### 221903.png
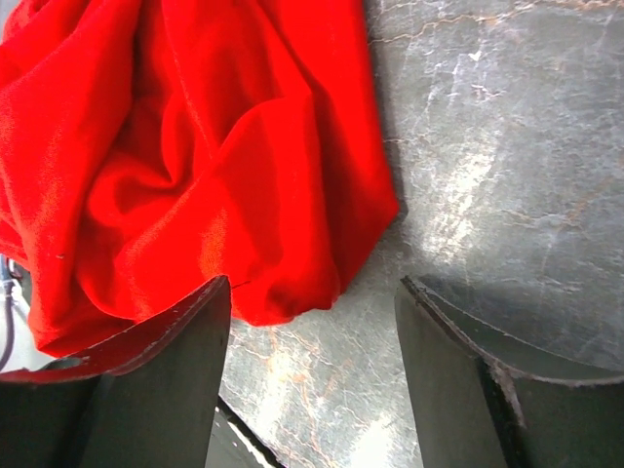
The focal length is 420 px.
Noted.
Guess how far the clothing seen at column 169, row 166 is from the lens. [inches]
7.3 inches
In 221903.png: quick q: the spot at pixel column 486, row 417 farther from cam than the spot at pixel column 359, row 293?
no
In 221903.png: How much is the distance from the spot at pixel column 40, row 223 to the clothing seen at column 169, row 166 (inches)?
2.4 inches
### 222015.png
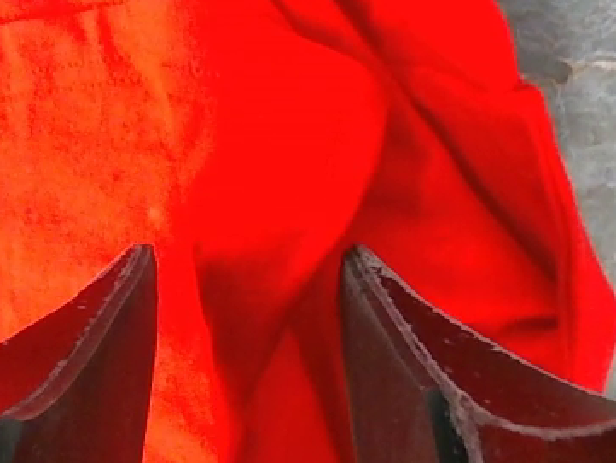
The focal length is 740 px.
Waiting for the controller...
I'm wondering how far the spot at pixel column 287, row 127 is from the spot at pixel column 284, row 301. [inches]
1.5 inches
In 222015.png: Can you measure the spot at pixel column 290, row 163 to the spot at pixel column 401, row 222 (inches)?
1.2 inches
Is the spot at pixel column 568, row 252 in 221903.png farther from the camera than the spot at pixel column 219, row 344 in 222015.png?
no
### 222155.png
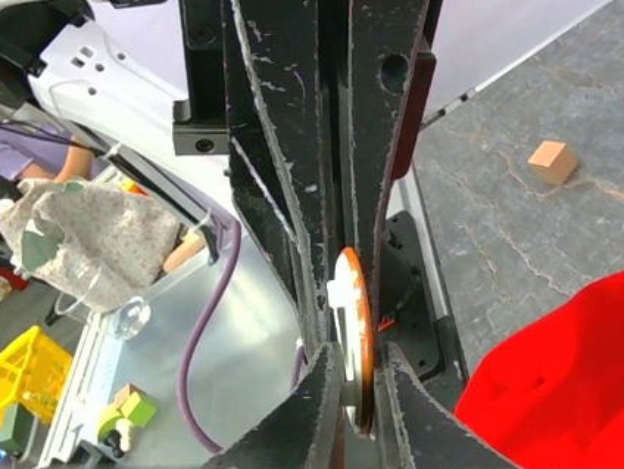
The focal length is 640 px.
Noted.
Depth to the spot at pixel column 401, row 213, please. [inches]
24.4 inches
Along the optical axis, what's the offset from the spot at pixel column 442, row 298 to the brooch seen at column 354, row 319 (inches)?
-15.0 inches
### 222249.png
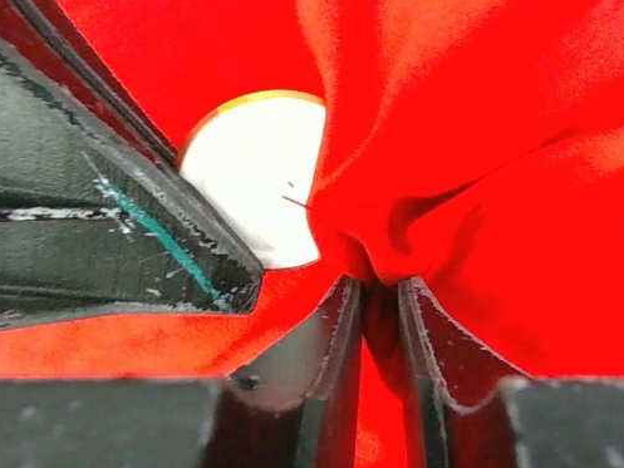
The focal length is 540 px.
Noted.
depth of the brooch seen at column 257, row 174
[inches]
4.6 inches
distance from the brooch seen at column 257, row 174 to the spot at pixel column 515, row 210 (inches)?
2.8 inches
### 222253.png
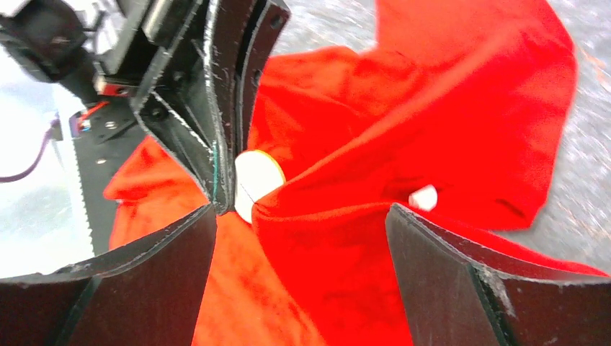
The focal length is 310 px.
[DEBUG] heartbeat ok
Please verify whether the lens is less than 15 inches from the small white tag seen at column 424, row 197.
yes
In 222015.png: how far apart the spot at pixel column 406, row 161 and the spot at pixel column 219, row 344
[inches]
2.4 inches
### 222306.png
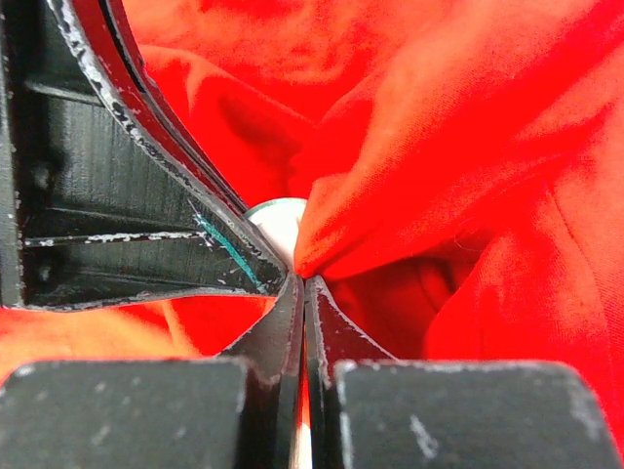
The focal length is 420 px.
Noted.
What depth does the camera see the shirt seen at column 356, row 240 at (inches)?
5.6 inches
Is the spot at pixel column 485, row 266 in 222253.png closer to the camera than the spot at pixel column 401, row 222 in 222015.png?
yes
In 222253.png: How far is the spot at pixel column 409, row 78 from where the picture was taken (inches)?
12.8 inches
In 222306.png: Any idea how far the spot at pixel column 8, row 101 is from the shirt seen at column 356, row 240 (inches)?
4.0 inches
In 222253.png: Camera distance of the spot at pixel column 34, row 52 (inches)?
13.7 inches
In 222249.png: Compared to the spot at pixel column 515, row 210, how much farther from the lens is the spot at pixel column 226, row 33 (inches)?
2.1 inches
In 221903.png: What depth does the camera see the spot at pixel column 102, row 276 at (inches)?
7.7 inches
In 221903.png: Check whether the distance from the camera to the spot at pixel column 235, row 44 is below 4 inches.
no
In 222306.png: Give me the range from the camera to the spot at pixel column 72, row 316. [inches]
8.8 inches
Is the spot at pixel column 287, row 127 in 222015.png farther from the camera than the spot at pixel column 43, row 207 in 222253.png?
no
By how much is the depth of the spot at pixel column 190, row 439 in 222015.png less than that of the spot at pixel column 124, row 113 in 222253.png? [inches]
9.5 inches
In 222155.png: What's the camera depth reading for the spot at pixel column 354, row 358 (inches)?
5.2 inches
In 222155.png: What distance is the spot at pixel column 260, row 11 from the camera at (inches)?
5.9 inches
